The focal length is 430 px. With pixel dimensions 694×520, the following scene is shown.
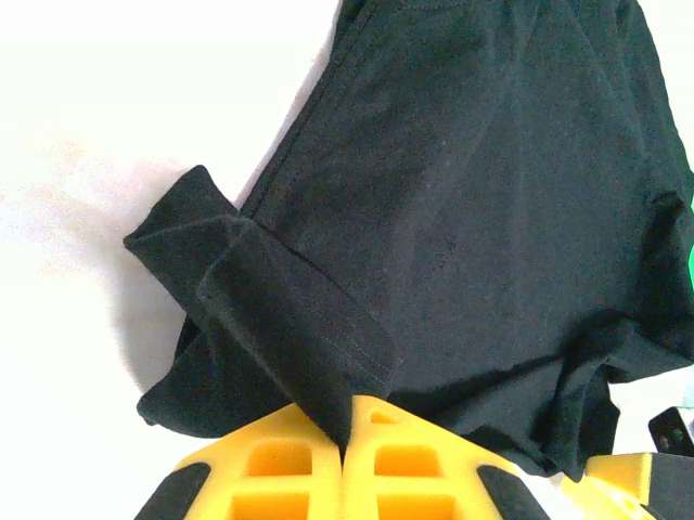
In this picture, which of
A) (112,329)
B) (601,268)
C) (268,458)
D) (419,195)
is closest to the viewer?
(268,458)

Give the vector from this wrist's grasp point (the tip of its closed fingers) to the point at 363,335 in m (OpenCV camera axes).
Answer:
(0.010, -0.003, 0.094)

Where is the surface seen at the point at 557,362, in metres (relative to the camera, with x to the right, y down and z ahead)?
(0.163, 0.074, 0.316)

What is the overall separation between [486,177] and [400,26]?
0.316 feet

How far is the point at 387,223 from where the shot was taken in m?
0.184

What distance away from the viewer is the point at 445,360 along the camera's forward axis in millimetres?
235

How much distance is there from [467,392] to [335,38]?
0.663 feet

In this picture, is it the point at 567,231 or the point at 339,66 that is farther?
the point at 567,231

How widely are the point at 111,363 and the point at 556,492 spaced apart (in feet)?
1.108

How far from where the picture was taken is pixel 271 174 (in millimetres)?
156

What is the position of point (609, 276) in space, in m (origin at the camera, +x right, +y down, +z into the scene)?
(0.236, 0.011, 0.369)

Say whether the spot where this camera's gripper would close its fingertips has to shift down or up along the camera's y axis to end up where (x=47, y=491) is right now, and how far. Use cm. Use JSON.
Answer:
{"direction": "down", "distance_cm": 3.3}

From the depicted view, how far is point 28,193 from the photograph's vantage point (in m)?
0.115

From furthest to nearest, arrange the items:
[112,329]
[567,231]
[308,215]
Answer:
[567,231] > [308,215] > [112,329]

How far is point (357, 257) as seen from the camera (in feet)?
0.588

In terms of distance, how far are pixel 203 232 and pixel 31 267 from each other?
4.8cm

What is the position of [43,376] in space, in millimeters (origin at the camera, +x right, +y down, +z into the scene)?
(-85, 32, 121)

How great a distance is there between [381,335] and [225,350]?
85mm

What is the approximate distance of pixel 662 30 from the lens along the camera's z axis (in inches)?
15.90

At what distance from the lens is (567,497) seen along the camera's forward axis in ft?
1.068

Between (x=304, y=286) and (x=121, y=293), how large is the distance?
6.4 centimetres

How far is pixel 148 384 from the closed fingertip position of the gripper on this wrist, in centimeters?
7.9

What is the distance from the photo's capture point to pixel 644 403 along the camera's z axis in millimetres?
485

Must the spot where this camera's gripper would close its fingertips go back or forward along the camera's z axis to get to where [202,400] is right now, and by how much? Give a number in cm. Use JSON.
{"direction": "forward", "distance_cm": 4.2}

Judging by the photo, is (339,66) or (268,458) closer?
(268,458)

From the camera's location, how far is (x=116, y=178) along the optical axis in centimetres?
12.8

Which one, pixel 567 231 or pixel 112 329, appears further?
pixel 567 231
